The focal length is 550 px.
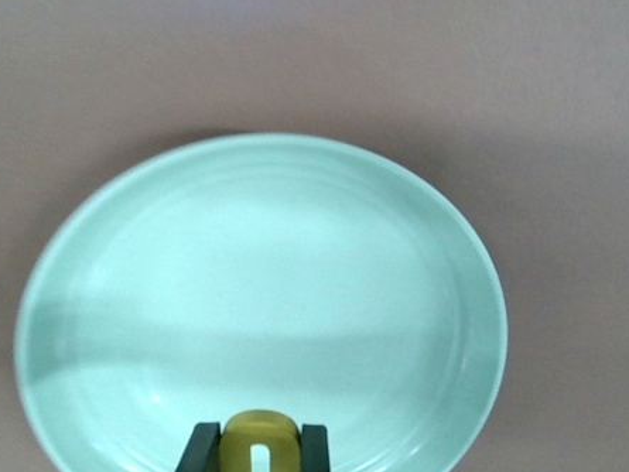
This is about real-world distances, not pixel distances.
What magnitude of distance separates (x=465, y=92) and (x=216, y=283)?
12.6 centimetres

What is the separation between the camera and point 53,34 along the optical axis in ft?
0.631

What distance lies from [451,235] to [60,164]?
154 mm

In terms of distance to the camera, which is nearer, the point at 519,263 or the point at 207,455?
the point at 207,455

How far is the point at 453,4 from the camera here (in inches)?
8.18

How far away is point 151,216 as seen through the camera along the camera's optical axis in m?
0.208

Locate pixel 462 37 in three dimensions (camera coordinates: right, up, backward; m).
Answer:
(0.056, 0.075, -0.212)

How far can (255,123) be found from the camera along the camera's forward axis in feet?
0.697

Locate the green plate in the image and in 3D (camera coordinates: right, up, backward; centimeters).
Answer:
[126,272], at (-7.5, -1.5, -21.7)

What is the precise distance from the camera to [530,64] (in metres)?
0.219

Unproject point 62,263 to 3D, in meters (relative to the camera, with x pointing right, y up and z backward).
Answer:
(-0.093, -0.010, -0.198)

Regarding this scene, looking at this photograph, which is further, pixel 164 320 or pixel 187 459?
pixel 164 320

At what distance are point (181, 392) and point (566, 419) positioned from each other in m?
0.197

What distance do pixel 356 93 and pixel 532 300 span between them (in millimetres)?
127

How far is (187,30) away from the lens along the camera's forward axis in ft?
0.650

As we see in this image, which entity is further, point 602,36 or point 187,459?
point 602,36

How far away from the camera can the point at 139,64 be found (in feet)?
0.654

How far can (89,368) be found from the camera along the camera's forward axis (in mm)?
228
